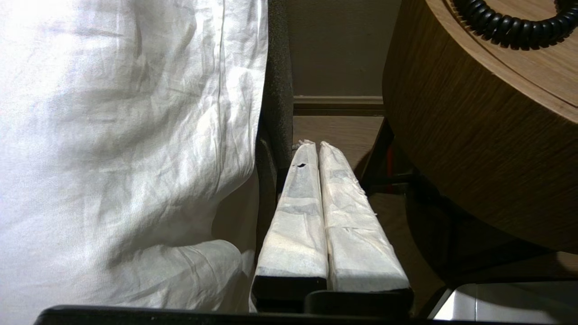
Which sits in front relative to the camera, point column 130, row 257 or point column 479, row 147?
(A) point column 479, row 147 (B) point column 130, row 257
(B) point column 130, row 257
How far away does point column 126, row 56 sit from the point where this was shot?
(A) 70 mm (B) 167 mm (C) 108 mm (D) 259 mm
(B) 167 mm
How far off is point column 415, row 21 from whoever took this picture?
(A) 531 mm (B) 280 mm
(B) 280 mm
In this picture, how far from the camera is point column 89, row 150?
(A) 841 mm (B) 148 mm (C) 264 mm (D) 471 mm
(B) 148 mm
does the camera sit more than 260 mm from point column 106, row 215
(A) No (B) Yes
(A) No
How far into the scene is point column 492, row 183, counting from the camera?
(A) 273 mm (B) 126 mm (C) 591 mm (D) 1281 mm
(A) 273 mm
